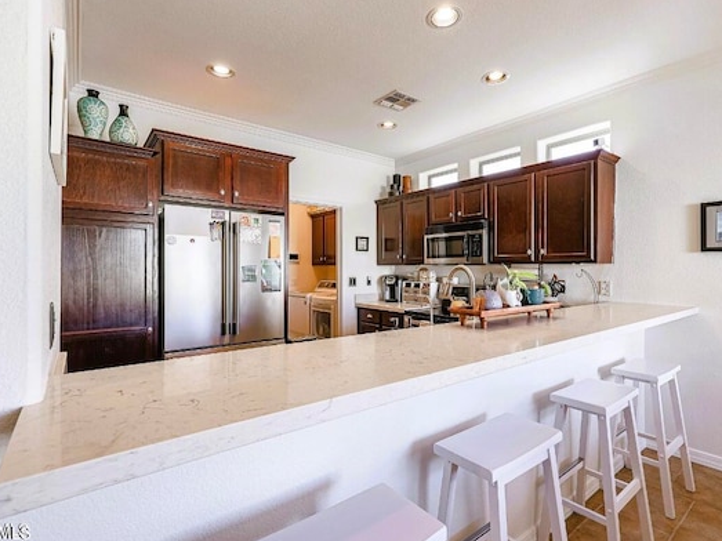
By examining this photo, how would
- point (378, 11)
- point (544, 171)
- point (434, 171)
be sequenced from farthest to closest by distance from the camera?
1. point (434, 171)
2. point (544, 171)
3. point (378, 11)

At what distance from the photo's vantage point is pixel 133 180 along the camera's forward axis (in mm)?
2705

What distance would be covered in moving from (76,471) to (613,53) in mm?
3159

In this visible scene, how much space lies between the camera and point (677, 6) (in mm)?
1940

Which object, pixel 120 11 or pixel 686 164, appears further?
pixel 686 164

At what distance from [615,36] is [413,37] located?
117cm

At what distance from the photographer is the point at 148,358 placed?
9.12 ft

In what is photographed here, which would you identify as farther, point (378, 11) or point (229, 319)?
point (229, 319)

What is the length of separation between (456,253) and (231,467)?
10.4 ft

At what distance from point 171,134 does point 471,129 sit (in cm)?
265

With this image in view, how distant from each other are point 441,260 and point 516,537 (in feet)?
8.68

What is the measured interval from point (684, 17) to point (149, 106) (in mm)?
3614

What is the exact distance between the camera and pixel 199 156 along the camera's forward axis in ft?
9.94

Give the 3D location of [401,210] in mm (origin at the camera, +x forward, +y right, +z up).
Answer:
(4448, 464, 689)

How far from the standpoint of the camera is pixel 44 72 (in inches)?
34.7

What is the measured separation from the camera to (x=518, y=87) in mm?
2868

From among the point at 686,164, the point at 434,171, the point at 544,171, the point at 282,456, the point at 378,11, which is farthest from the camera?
the point at 434,171

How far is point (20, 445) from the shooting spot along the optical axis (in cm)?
64

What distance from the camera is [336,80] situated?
278 cm

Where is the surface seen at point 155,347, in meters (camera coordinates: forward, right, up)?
(2.81, -1.45, -0.54)

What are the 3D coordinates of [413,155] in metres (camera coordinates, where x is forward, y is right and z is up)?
(4.59, 0.63, 1.37)

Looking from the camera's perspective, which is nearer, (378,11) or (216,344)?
(378,11)

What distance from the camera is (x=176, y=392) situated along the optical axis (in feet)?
2.91
